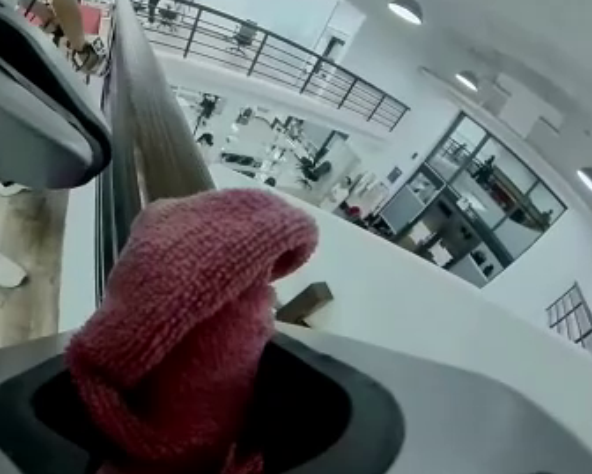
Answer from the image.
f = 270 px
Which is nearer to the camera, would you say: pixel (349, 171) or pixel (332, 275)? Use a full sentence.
Between pixel (349, 171) and pixel (332, 275), the one closer to the camera is pixel (332, 275).
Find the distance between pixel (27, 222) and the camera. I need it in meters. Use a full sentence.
Pixel (27, 222) appears at a camera distance of 0.87 metres.
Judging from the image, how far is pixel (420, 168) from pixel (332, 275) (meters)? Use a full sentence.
The vector from pixel (420, 168) to pixel (332, 275) has a length of 7.25 metres.
